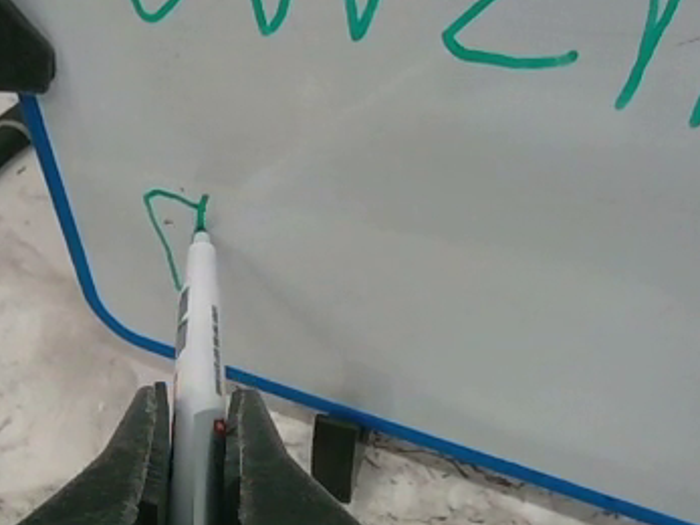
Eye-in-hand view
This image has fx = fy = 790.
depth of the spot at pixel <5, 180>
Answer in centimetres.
About 32.4 centimetres.

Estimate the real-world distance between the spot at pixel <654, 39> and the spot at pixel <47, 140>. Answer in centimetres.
15.2 centimetres or so.

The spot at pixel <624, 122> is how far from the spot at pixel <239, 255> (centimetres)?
roughly 10.6 centimetres

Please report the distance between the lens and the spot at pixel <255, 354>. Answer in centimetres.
About 24.5 centimetres from the camera.

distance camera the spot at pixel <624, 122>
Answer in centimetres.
15.2 centimetres, roughly.

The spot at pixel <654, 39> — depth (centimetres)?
Depth: 14.0 centimetres.

